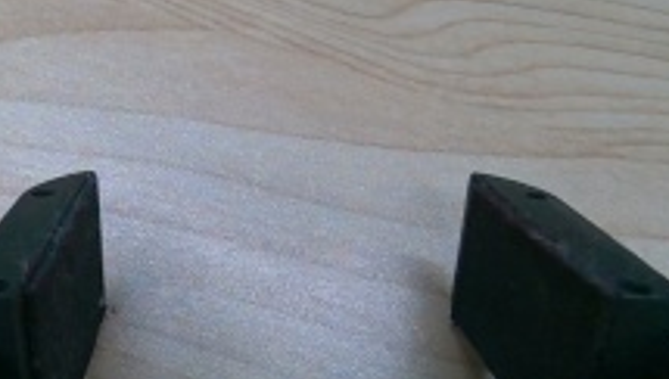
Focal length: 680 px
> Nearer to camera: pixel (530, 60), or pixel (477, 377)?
Pixel (477, 377).
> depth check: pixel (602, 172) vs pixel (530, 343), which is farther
Pixel (602, 172).
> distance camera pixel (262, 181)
12 centimetres.
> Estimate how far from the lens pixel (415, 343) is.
11 centimetres.
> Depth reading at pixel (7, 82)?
12 centimetres.
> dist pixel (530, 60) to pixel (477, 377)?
7 centimetres.
